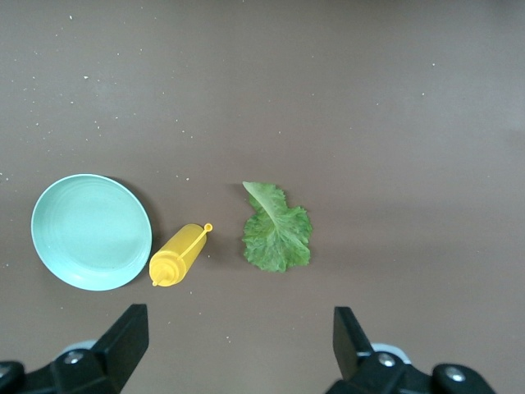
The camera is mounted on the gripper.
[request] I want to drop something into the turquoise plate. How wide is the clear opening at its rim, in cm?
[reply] 18.6
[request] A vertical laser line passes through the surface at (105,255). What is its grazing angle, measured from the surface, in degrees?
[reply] 88
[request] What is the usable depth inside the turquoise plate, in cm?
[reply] 2.1
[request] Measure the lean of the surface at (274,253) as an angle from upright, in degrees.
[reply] 85
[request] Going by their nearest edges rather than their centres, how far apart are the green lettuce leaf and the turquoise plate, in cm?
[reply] 15.1
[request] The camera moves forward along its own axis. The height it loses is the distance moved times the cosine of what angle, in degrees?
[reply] 10
